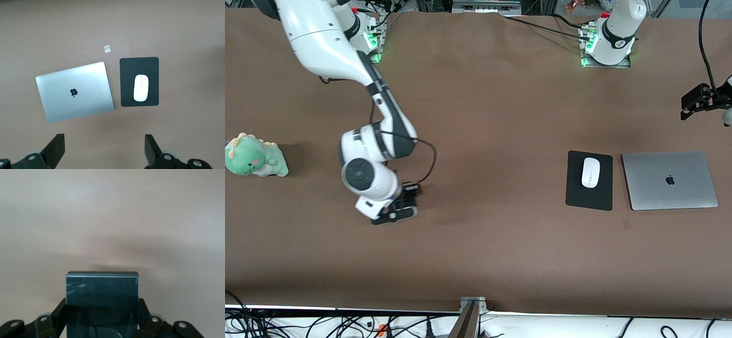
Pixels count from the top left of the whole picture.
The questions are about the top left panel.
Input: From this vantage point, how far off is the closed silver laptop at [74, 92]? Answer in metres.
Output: I'd estimate 0.579 metres.
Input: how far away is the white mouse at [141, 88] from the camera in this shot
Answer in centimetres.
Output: The depth is 57.7 centimetres.
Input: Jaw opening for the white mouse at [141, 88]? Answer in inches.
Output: Somewhere near 2.3 inches.
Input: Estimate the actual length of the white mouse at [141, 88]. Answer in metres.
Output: It's about 0.114 metres long.
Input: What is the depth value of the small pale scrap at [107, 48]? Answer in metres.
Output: Depth: 0.565 metres.
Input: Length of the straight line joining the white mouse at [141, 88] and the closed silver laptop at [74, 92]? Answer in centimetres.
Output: My estimate is 28.4 centimetres.
